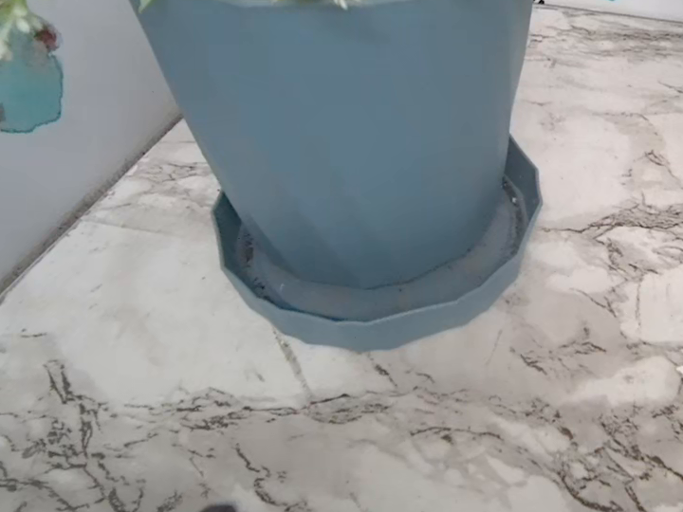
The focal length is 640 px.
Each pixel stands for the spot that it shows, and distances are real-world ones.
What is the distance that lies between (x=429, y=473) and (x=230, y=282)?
10.1 centimetres

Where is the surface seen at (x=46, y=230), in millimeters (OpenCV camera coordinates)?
(-142, -16, 396)

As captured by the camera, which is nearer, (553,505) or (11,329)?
(553,505)

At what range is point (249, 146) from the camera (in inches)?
8.44

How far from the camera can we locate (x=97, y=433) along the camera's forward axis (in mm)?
255

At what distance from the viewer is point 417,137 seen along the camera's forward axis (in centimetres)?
20.3

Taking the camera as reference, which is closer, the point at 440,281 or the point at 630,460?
the point at 630,460

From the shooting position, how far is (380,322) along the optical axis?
0.244 meters

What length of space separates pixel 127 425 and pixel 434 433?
4.03 inches

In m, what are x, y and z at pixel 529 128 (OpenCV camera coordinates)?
(0.100, -0.063, 0.330)

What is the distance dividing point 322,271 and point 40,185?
0.704ft

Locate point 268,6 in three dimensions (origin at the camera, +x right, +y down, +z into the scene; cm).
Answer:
(-1.7, -6.1, 17.3)

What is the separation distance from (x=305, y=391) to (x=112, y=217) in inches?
5.31

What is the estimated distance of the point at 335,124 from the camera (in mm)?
201

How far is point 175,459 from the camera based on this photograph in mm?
242

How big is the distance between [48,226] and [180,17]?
0.245m

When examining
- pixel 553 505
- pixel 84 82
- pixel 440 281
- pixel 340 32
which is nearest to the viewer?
pixel 340 32

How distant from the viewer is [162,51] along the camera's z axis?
20.0 centimetres

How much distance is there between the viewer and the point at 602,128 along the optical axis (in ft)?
1.051

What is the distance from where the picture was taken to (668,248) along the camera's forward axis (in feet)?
0.846

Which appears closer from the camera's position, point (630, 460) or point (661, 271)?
point (630, 460)

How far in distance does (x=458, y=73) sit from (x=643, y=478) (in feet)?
0.449

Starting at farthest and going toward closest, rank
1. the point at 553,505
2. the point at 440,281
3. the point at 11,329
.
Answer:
the point at 11,329 → the point at 440,281 → the point at 553,505
